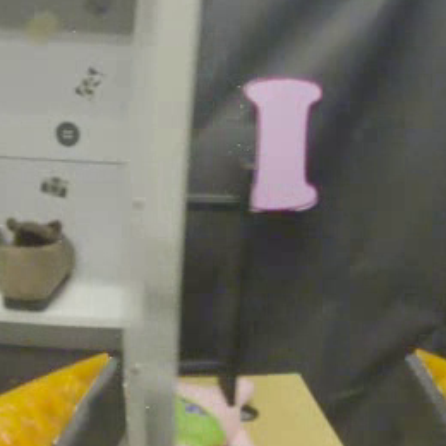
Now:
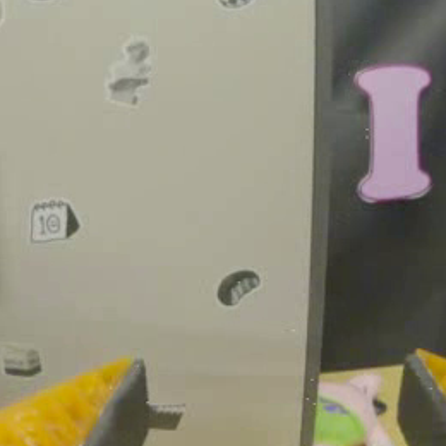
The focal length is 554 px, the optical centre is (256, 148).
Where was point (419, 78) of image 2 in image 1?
[310, 92]
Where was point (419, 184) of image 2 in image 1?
[306, 197]
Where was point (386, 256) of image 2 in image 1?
[273, 267]
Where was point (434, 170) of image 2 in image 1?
[322, 184]
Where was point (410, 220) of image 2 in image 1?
[295, 232]
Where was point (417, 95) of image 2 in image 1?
[307, 109]
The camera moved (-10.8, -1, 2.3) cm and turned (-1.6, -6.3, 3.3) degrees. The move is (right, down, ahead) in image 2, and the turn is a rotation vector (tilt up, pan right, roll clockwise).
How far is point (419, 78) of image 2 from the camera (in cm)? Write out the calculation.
Same point in image 1: (310, 92)
Lens distortion: too large to triangulate
Estimated depth ≈ 105.5 cm
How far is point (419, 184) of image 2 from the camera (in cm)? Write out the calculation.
Same point in image 1: (306, 197)
Lens distortion: too large to triangulate
Estimated depth ≈ 107.3 cm
